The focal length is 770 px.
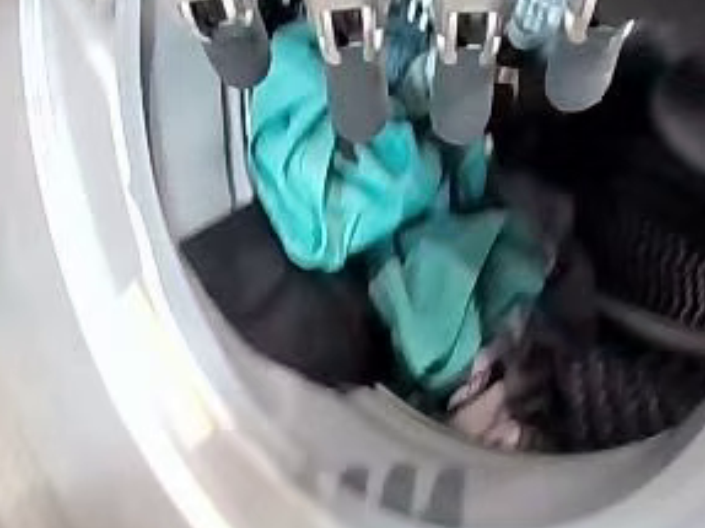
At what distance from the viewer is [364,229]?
390mm

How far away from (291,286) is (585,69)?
23.7cm

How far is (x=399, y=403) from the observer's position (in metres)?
0.373

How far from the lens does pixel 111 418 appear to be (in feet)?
1.513

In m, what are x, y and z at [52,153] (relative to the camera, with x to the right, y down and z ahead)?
(-0.136, -0.050, 0.362)

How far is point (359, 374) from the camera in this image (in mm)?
381

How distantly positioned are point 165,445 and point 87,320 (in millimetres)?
72

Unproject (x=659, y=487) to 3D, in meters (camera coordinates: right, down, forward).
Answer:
(0.089, 0.065, 0.217)

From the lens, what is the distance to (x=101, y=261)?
0.375m

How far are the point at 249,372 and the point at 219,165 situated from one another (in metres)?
0.105

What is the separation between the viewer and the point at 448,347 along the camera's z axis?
0.364 metres

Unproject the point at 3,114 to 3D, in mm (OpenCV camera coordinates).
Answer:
(-186, -80, 428)

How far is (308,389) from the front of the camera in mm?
374

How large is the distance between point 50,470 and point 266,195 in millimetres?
285

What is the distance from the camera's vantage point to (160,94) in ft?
1.240

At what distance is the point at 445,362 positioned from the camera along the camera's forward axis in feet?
1.198

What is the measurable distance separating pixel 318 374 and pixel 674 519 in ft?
0.649
